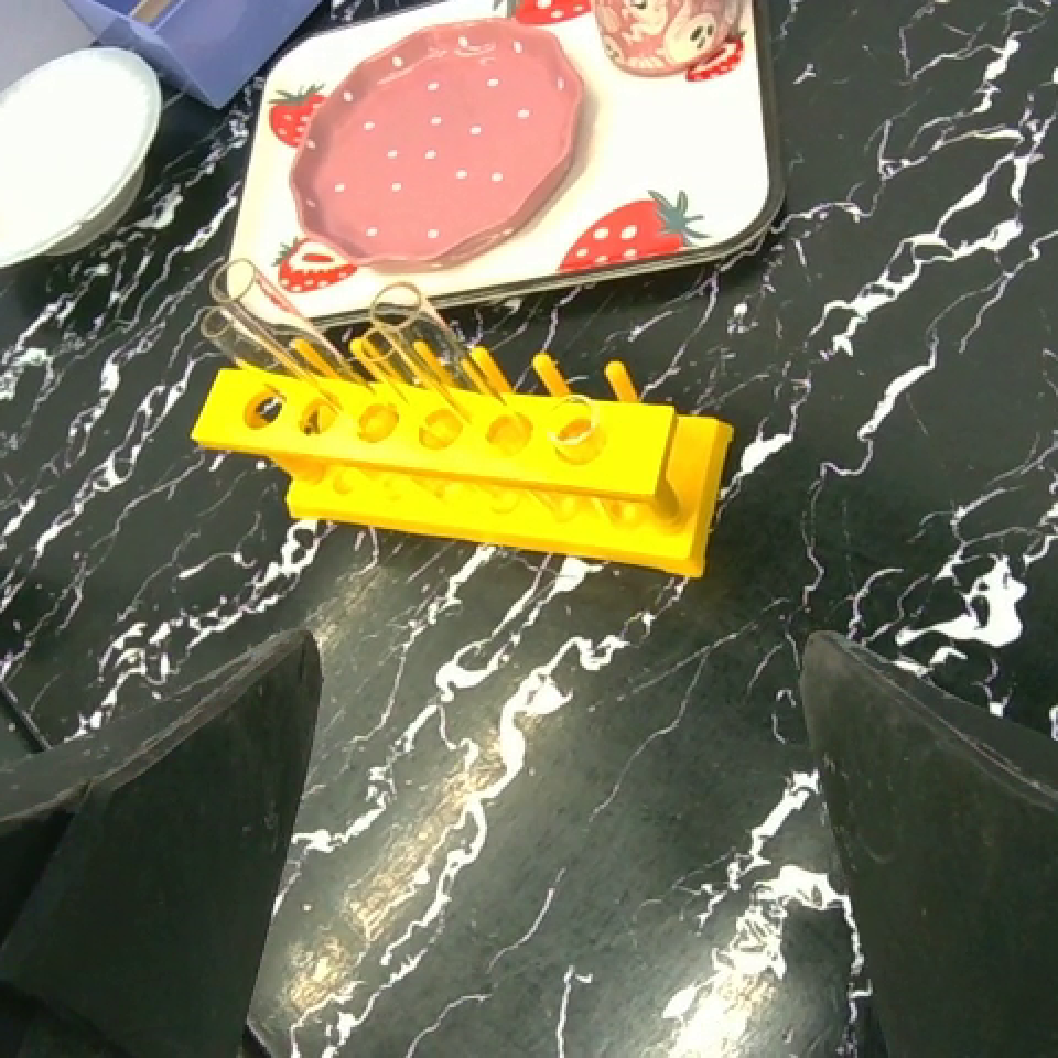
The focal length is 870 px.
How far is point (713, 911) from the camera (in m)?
0.351
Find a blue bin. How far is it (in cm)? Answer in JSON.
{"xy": [203, 45], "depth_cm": 61.8}
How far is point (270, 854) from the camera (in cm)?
12.3
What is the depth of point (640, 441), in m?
0.338
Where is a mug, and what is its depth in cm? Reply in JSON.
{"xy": [651, 38], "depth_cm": 49.8}
